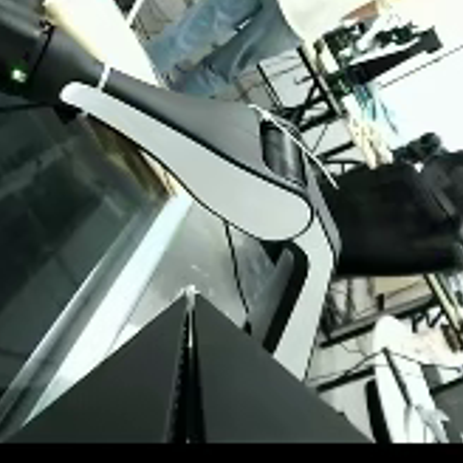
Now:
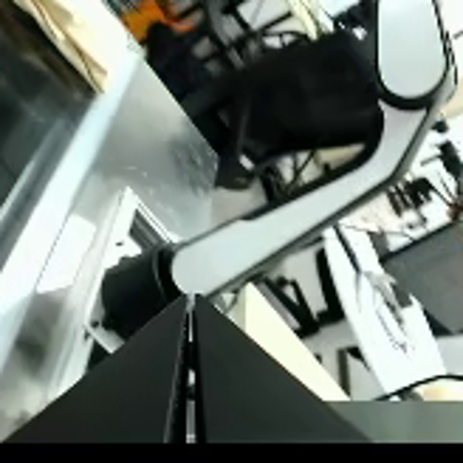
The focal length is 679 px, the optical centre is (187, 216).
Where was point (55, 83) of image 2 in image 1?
[134, 182]
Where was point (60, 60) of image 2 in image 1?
[141, 162]
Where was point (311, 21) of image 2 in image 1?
[372, 151]
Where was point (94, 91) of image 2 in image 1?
[168, 193]
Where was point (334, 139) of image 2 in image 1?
[387, 269]
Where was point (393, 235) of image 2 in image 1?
[445, 369]
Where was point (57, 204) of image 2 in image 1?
[126, 290]
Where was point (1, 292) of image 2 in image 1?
[69, 361]
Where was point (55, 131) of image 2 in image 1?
[130, 224]
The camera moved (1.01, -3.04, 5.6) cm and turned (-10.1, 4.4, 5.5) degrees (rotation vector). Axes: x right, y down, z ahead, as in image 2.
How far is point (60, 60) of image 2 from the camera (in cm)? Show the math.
Same point in image 1: (141, 162)
Lens distortion: small
With the camera's turn undone = (141, 162) rotated by (10.1, -4.4, -5.5) degrees = (75, 45)
Disparity in x = 75 - 60 = 15 px
Pixels from centre = 75 - 187 = -112 px
Depth = (focal length * move right - pixels from centre * move ahead) / disparity = (679 * 1.01 - (-112) * 5.6) / 15 = (685.79 - (-627.2)) / 15 = 1312.99 / 15 = 87.5 cm
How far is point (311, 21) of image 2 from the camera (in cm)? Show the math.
Same point in image 1: (372, 151)
Lens distortion: small
With the camera's turn undone = (372, 151) rotated by (10.1, -4.4, -5.5) degrees = (309, 14)
Disparity in y = 14 - 21 = -7 px, too small to triangulate
Depth by eye ~ 255.4 cm
